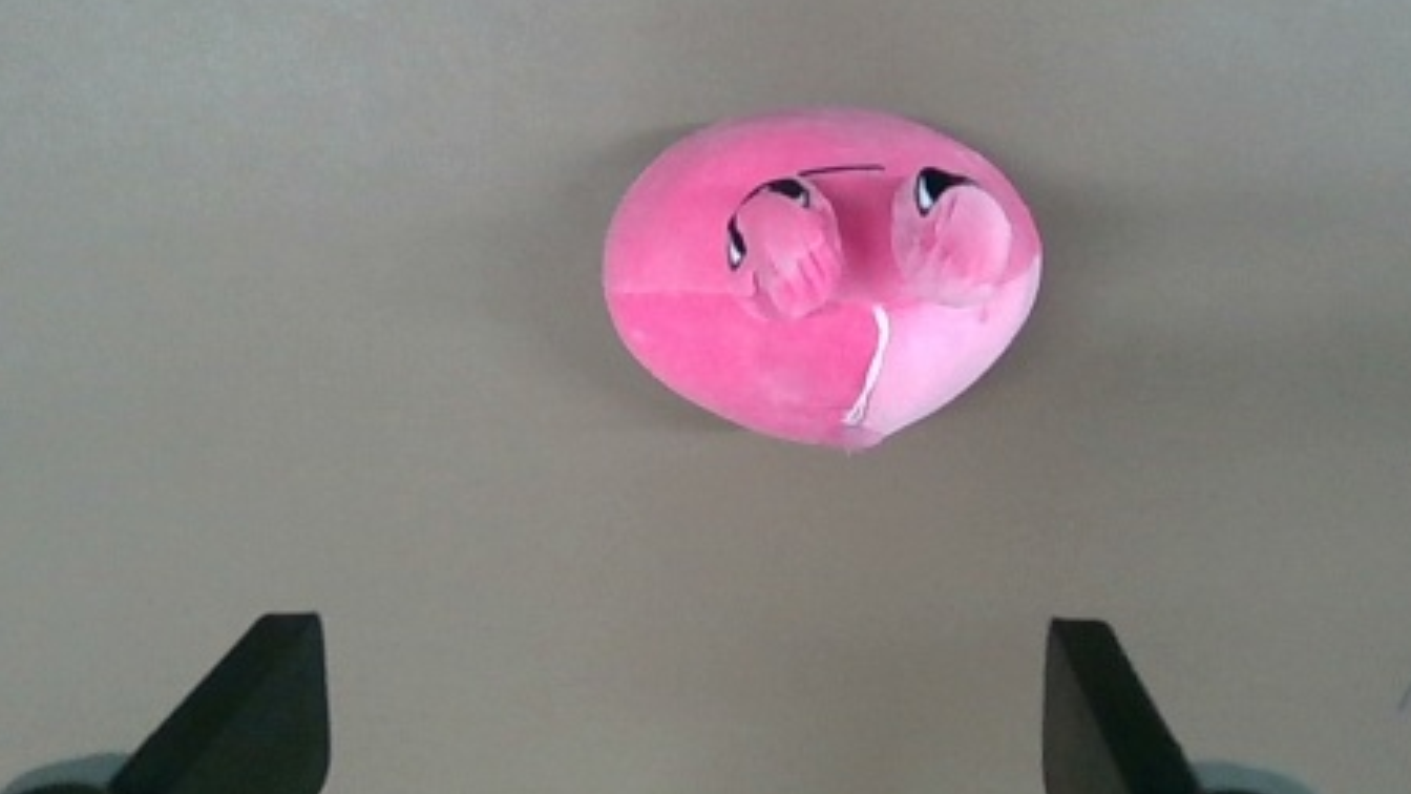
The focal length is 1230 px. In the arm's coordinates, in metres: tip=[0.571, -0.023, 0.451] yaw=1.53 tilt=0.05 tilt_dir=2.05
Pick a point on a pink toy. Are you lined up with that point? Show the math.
Pink toy: at (826, 266)
Spot straight below the gripper: (704, 333)
Offset right in the image: about 0.044 m
Offset up in the image: about 0.033 m
Image right, in the arm's axes = (cos(yaw), sin(yaw)) = (cos(1.53), sin(1.53)) = (0.041, 0.999)
Image up, in the arm's axes = (-sin(yaw), cos(yaw)) = (-0.999, 0.041)
Move = offset right * image right + offset up * image up = 0.044 * (0.041, 0.999) + 0.033 * (-0.999, 0.041) = (-0.031, 0.045) m
New position = tip + move = (0.571, -0.023) + (-0.031, 0.045) = (0.540, 0.022) m
Length of the move = sqrt((-0.031)^2 + 0.045^2) = 0.055 m
Lined up (within 0.02 m)? 0.055 >= 0.02, so no
